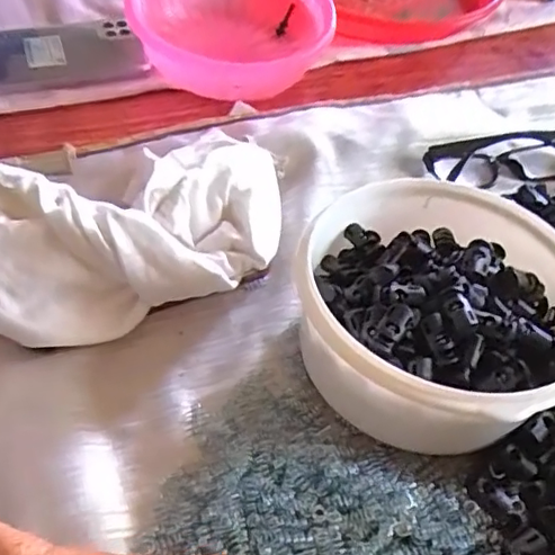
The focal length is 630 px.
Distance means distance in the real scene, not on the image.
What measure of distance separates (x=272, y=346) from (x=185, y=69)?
0.271 meters

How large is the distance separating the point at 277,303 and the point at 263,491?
134mm

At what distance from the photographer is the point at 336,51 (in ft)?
2.001

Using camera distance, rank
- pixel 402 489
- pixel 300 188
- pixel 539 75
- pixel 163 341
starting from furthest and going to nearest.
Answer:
pixel 539 75
pixel 300 188
pixel 163 341
pixel 402 489

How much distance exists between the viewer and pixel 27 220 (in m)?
0.376

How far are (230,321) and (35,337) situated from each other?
4.77 inches

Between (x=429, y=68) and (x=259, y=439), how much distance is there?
0.449 m

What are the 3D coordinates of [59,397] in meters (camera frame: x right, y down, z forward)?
(-0.130, 0.072, 0.366)

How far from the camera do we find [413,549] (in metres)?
0.298

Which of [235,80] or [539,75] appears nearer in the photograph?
[235,80]

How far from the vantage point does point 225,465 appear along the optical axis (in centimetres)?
33.4

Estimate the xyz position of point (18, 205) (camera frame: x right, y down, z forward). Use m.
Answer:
(-0.158, -0.044, 0.383)

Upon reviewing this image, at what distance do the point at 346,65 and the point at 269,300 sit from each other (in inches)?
11.81

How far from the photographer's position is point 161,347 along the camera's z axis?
0.393 meters

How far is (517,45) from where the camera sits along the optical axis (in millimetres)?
674

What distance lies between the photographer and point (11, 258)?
364mm

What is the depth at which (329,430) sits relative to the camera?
35.8 cm

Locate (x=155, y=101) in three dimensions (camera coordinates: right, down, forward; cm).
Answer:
(-10.7, -15.3, 56.1)

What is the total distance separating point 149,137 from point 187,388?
244 millimetres

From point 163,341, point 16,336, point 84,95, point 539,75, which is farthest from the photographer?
point 539,75

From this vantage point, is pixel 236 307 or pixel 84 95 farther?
pixel 84 95

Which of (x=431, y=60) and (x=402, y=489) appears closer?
(x=402, y=489)

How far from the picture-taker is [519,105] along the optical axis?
0.588 meters
